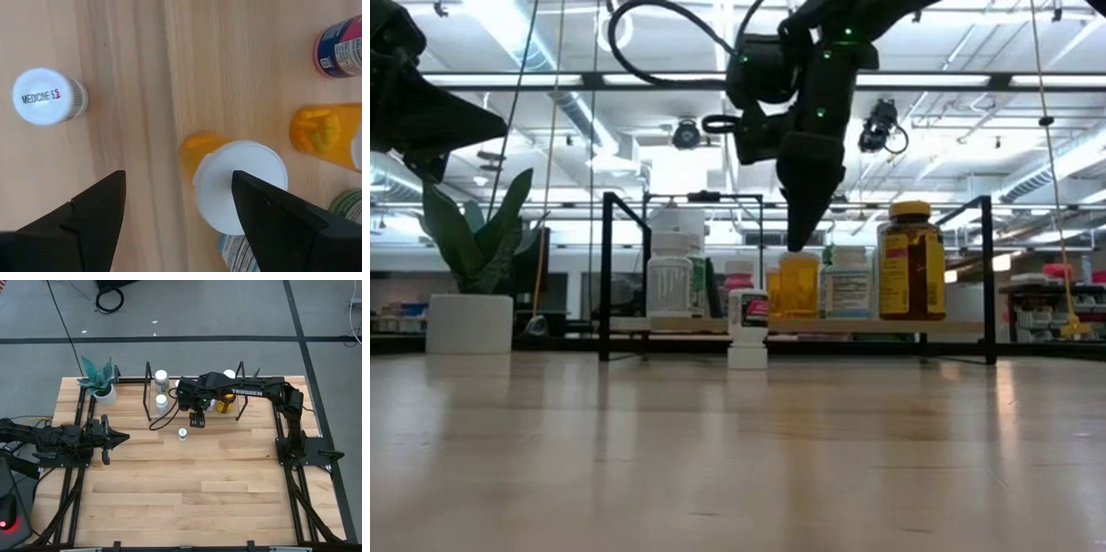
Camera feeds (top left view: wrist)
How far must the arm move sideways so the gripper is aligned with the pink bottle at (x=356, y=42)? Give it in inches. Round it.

About 4 inches right, I think.

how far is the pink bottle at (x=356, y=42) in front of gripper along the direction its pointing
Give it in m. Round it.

About 0.05 metres, forward only.

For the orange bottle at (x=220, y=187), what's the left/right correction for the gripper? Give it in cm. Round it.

Estimate: 2 centimetres right.

